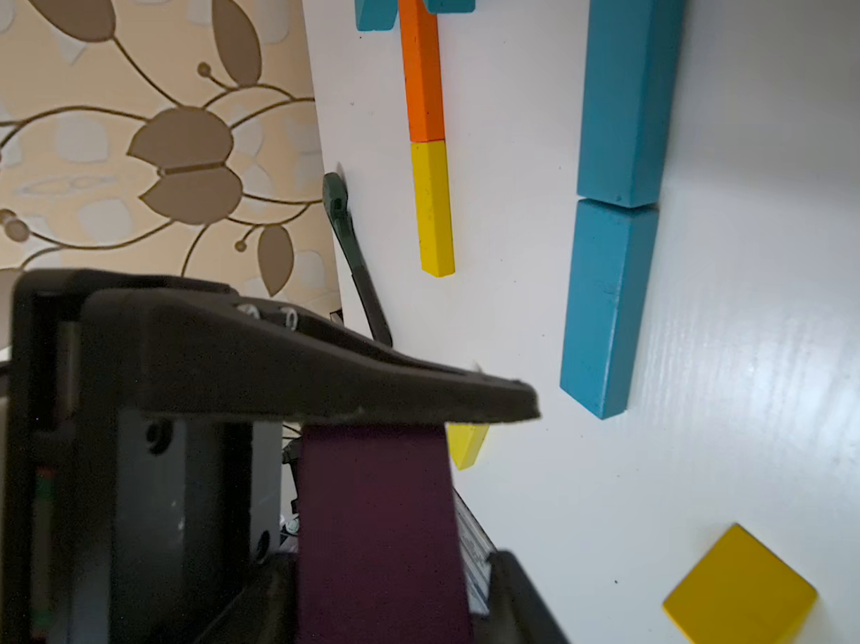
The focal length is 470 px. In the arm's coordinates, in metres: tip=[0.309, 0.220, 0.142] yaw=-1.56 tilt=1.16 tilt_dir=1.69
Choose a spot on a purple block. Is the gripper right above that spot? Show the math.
Purple block: pixel (384, 615)
Spot straight below the gripper: (811, 390)
Error right in the image ≈ 0.006 m (as if seen from straight overhead; perspective puts the point's pixel left of the landing spot)
Error up in the image ≈ 0.001 m
Image right, in the arm's axes = (cos(yaw), sin(yaw)) = (cos(-1.56), sin(-1.56)) = (0.011, -1.000)
Image up, in the arm's axes = (-sin(yaw), cos(yaw)) = (1.000, 0.011)
Move = error right × image right + error up × image up = 0.006 × (0.011, -1.000) + 0.001 × (1.000, 0.011) = (0.001, -0.006) m
Goal = tip + move = (0.309, 0.220) + (0.001, -0.006) = (0.310, 0.214) m
Distance to move = √(0.001² + (-0.006)²) = 0.006 m
Lined up (within 0.02 m)? 0.006 < 0.02, so yes
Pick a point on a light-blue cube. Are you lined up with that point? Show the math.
Light-blue cube: pixel (613, 234)
Spot straight below the gripper: (811, 390)
Error right in the image ≈ -0.071 m
Error up in the image ≈ 0.021 m
Image right, in the arm's axes = (cos(yaw), sin(yaw)) = (cos(-1.56), sin(-1.56)) = (0.011, -1.000)
Image up, in the arm's axes = (-sin(yaw), cos(yaw)) = (1.000, 0.011)
Move = error right × image right + error up × image up = -0.071 × (0.011, -1.000) + 0.021 × (1.000, 0.011) = (0.020, 0.071) m
Goal = tip + move = (0.309, 0.220) + (0.020, 0.071) = (0.329, 0.291) m
Distance to move = √(0.020² + 0.071²) = 0.074 m
Lined up (within 0.02 m)? 0.074 ≥ 0.02, so no
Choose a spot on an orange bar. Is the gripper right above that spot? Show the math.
Orange bar: pixel (421, 81)
Spot straight below the gripper: (811, 390)
Error right in the image ≈ -0.233 m
Error up in the image ≈ 0.050 m
Image right, in the arm's axes = (cos(yaw), sin(yaw)) = (cos(-1.56), sin(-1.56)) = (0.011, -1.000)
Image up, in the arm's axes = (-sin(yaw), cos(yaw)) = (1.000, 0.011)
Move = error right × image right + error up × image up = -0.233 × (0.011, -1.000) + 0.050 × (1.000, 0.011) = (0.047, 0.234) m
Goal = tip + move = (0.309, 0.220) + (0.047, 0.234) = (0.356, 0.454) m
Distance to move = √(0.047² + 0.234²) = 0.239 m
Lined up (within 0.02 m)? 0.239 ≥ 0.02, so no
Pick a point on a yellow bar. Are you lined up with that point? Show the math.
Yellow bar: pixel (426, 152)
Spot straight below the gripper: (811, 390)
Error right in the image ≈ -0.226 m
Error up in the image ≈ 0.011 m
Image right, in the arm's axes = (cos(yaw), sin(yaw)) = (cos(-1.56), sin(-1.56)) = (0.011, -1.000)
Image up, in the arm's axes = (-sin(yaw), cos(yaw)) = (1.000, 0.011)
Move = error right × image right + error up × image up = -0.226 × (0.011, -1.000) + 0.011 × (1.000, 0.011) = (0.009, 0.226) m
Goal = tip + move = (0.309, 0.220) + (0.009, 0.226) = (0.318, 0.446) m
Distance to move = √(0.009² + 0.226²) = 0.226 m
Lined up (within 0.02 m)? 0.226 ≥ 0.02, so no
